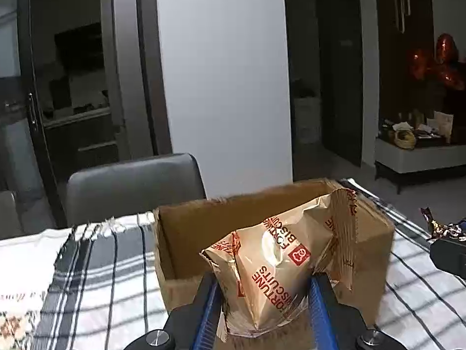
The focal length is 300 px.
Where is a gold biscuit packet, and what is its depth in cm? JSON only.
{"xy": [263, 266], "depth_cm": 10.8}
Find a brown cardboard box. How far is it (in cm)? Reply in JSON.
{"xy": [187, 227], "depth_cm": 36.6}
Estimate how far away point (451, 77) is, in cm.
207.8
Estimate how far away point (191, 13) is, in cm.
113.5
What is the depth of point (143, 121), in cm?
138.7
